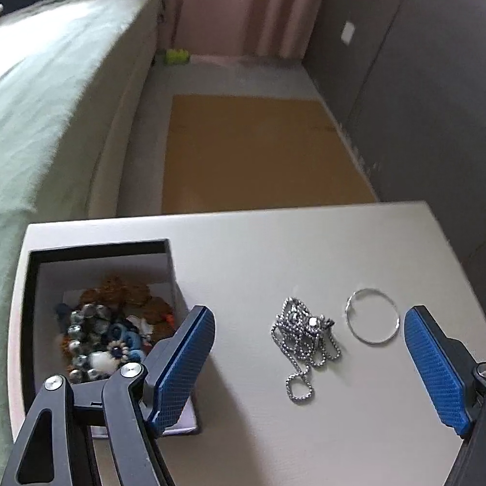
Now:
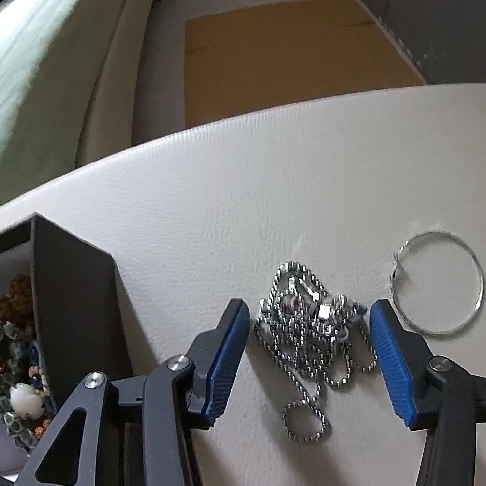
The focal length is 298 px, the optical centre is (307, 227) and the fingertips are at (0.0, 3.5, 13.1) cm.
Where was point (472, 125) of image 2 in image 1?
[398, 231]
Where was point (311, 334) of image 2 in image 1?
[305, 334]
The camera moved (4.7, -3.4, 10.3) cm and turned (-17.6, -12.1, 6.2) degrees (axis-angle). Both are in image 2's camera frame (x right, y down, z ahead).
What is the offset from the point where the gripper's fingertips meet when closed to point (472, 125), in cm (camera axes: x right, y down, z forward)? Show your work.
Match in image 1: (398, 231)
Lens distortion: too large to triangulate
Depth by eye ≈ 16.2 cm
Right of the camera ≈ 10.6 cm
Down from the camera ≈ -6.6 cm
From the fingertips = (right, down, depth) - fingertips = (10.6, -6.6, 16.2) - (0.0, 3.5, 13.1) = (10.6, -10.1, 3.1) cm
Between the fingers? no
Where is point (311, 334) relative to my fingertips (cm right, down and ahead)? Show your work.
Match in image 1: (305, 334)
Lens distortion: small
Without the rotation = (305, 334) rotated by (17.6, 12.1, -6.2) degrees = (374, 236)
Shift in y = 236 - 334 = -98 px
Pixels from centre = 236 - 227 = 9 px
Depth = (focal length * move down - pixels from centre * move ahead) / shift = (298 * (-3.4) - 9 * 10.3) / (-98) = (-1013.2 - 92.7) / (-98) = -1105.9 / (-98) = 11.3 cm
Right of the camera ≈ 0.2 cm
Down from the camera ≈ 4.2 cm
From the fingertips = (right, down, depth) - fingertips = (0.2, 4.2, 11.3) - (0.0, 3.5, 13.1) = (0.2, 0.7, -1.8) cm
Between the fingers? yes
